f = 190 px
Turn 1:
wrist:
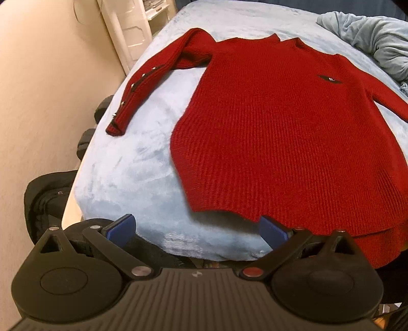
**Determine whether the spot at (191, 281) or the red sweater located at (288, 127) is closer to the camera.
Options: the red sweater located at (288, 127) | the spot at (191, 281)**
the spot at (191, 281)

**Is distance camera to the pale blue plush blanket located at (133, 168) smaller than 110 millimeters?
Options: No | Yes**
No

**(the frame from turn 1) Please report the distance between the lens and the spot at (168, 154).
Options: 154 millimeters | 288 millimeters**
288 millimeters

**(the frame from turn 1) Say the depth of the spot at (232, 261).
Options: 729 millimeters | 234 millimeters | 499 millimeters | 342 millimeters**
234 millimeters

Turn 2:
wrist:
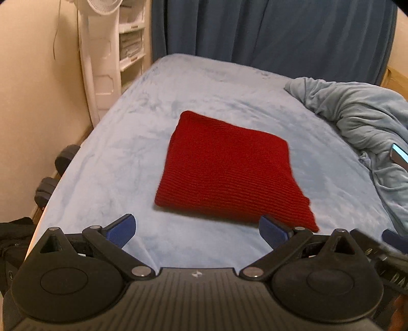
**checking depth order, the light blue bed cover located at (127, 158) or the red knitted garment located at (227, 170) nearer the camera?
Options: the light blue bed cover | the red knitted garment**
the red knitted garment

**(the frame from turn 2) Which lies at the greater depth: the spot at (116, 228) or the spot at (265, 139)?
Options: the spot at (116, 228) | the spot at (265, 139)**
the spot at (265, 139)

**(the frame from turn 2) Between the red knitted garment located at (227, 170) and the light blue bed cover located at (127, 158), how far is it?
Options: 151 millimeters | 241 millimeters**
241 millimeters

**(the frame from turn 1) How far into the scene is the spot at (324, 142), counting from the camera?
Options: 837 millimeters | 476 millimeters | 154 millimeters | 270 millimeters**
270 millimeters

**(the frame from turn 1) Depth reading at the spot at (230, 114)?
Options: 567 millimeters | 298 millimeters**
298 millimeters

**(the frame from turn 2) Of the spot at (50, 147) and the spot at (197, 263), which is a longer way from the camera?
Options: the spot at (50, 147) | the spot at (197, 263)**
the spot at (50, 147)

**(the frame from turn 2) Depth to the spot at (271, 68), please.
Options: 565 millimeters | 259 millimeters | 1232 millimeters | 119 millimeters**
1232 millimeters

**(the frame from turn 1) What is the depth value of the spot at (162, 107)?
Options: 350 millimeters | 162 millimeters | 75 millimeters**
350 millimeters

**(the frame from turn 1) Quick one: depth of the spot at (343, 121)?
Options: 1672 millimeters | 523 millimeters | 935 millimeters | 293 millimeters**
293 millimeters

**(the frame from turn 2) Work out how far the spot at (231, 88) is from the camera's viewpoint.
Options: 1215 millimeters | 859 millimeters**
859 millimeters

